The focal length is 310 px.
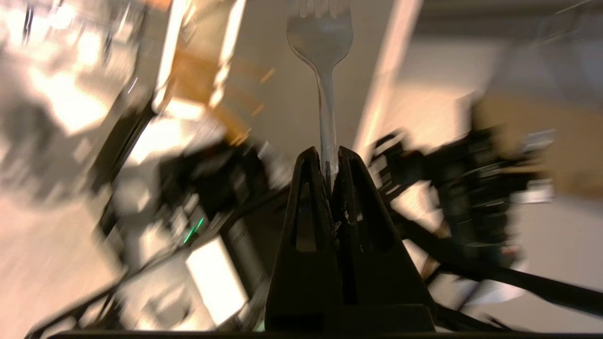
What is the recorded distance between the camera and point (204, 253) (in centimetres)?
48.6

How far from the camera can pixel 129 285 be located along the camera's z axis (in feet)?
1.426

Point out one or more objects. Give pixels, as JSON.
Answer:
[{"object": "fork", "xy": [323, 57]}]

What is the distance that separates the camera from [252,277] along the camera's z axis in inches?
20.78

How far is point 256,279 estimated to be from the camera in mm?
530
